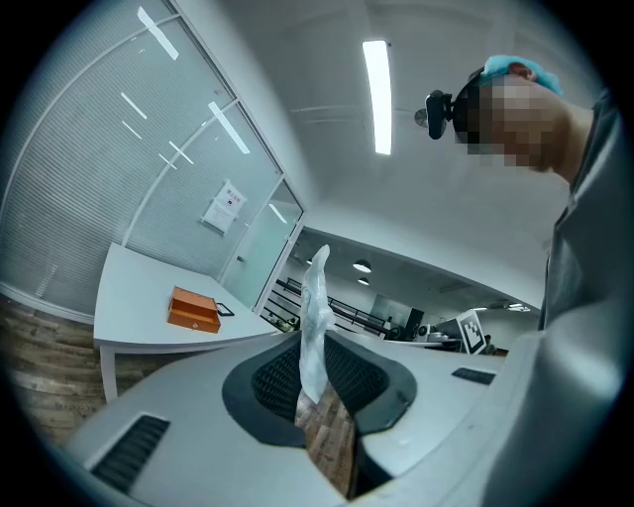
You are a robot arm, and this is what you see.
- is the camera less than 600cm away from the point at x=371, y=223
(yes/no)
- Yes.
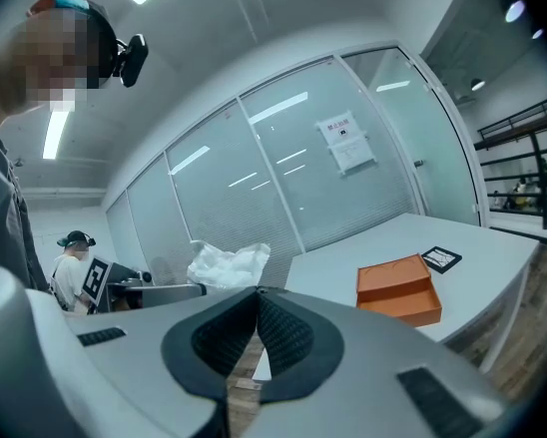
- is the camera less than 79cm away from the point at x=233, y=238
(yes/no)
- No.
